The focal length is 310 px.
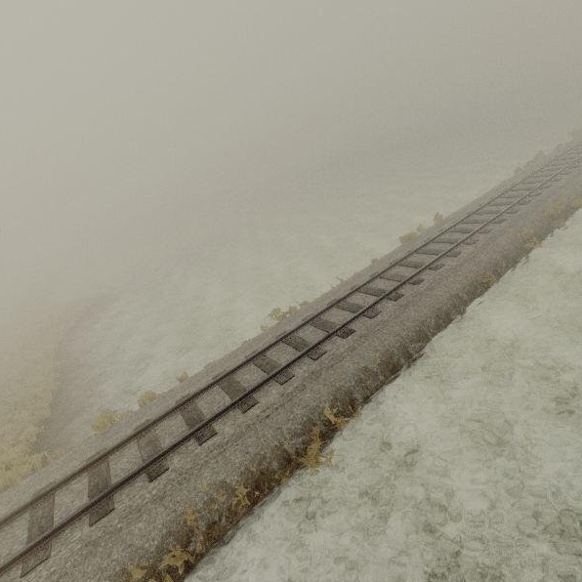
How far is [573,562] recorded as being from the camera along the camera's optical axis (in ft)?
17.6

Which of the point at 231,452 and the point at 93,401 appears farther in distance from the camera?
the point at 93,401

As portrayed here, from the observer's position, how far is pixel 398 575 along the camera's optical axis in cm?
576

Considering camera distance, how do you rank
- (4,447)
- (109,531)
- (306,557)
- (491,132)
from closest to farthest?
(306,557) < (109,531) < (4,447) < (491,132)

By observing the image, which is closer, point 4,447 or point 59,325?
point 4,447

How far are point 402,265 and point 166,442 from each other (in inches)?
472

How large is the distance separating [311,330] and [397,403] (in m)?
4.06

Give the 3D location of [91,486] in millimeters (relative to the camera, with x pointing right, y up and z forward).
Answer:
(-5294, -5179, 8193)

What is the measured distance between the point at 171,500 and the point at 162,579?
1.41 m

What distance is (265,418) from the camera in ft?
29.1

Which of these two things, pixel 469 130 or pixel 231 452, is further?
pixel 469 130

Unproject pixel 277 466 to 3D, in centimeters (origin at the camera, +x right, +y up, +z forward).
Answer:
(-34, -438, 782)

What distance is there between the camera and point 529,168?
950 inches

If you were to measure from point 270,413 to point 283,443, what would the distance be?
1.04 meters

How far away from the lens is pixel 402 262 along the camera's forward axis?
15.1 m

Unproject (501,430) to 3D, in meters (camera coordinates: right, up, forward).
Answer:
(5.14, -3.41, 7.78)

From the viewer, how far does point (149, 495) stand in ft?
24.8

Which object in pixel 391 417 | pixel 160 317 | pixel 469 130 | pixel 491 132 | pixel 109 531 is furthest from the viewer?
pixel 469 130

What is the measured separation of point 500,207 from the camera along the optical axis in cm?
1800

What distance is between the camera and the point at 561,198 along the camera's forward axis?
1609 centimetres

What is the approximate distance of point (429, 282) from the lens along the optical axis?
42.0 ft
